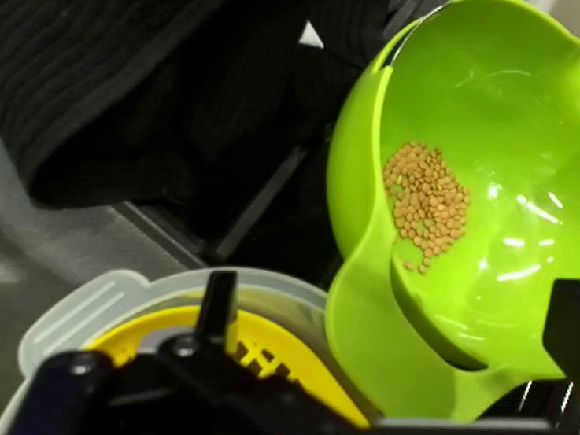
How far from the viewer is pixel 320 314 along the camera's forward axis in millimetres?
231

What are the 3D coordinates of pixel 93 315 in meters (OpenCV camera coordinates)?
(-0.067, 0.034, 0.196)

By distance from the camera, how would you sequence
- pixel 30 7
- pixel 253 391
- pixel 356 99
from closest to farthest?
pixel 253 391, pixel 30 7, pixel 356 99

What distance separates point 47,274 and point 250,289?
98 millimetres

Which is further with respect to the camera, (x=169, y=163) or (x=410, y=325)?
(x=169, y=163)

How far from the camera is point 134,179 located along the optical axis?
0.27 m

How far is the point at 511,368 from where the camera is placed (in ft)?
0.78

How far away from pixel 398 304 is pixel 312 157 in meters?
0.12

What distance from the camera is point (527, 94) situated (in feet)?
1.10

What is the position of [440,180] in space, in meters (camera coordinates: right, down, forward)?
(0.092, -0.022, 0.353)

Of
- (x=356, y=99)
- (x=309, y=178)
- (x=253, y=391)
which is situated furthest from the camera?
(x=309, y=178)

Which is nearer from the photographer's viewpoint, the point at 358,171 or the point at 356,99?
the point at 358,171

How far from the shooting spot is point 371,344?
0.22m

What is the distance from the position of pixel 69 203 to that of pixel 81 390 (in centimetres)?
17.2

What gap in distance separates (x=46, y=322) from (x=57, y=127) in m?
0.07

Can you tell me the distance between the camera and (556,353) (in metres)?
0.15

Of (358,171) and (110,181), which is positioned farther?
(110,181)

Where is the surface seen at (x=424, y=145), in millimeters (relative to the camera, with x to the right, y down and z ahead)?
(81, -43, 350)

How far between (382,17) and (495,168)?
0.384 ft

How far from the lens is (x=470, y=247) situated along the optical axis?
1.164 feet

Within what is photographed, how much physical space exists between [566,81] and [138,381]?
30.4 centimetres

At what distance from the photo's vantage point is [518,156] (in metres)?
0.35

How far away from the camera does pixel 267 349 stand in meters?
0.25
